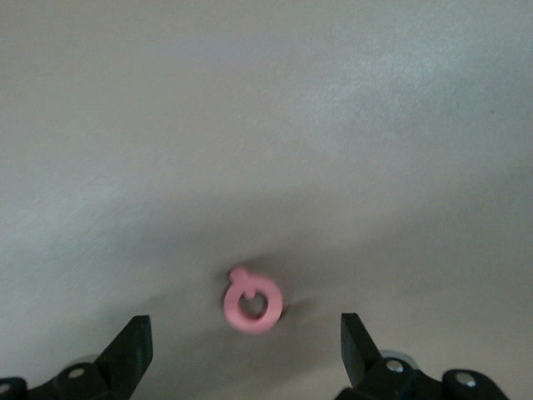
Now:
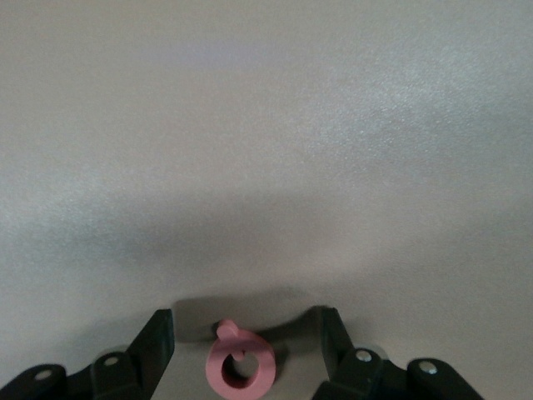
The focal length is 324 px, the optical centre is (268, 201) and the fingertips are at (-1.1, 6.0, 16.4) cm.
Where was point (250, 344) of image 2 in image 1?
[261, 284]
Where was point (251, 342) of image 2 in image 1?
[261, 282]
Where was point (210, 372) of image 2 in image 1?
[227, 309]
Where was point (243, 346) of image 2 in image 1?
[254, 286]
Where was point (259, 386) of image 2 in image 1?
[269, 318]
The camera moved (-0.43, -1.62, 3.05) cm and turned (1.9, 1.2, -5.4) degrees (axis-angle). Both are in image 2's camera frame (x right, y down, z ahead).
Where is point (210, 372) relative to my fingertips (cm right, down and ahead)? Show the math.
In image 1: (227, 309)
Lens distortion: small
Without the rotation = (227, 309) rotated by (-1.9, -1.2, 5.4) degrees = (209, 317)
Parallax in y = 317 − 372 = -55 px
Pixels from centre = 317 − 201 = 116 px
Depth = (focal length × move down − pixels from centre × move ahead) / parallax = (324 × (-1.62) − 116 × 3.05) / (-55) = (-524.88 − 353.8) / (-55) = -878.68 / (-55) = 16.0 cm
Right of the camera ≈ -2.9 cm
Down from the camera ≈ 8.6 cm
From the fingertips = (right, down, depth) − fingertips = (-2.9, 8.6, 16.0) − (-1.1, 6.0, 16.4) = (-1.8, 2.6, -0.4) cm
Between the fingers? no
